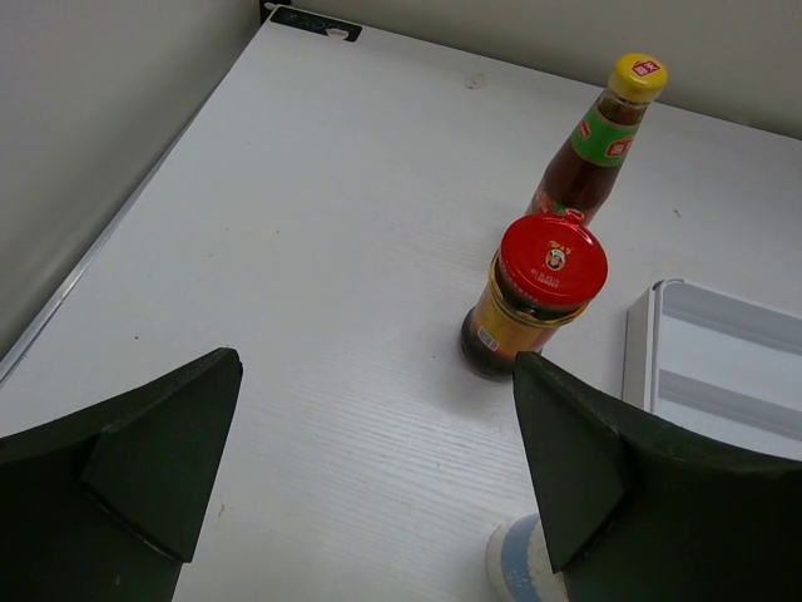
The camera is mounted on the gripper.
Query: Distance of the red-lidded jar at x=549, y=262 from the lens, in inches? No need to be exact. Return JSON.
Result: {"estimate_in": 11}
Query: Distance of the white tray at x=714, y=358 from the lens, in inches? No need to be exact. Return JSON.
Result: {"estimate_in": 16}
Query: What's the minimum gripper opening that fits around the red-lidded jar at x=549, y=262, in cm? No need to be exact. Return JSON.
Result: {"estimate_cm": 6}
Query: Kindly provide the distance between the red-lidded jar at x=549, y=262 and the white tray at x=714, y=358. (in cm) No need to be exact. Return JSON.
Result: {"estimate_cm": 23}
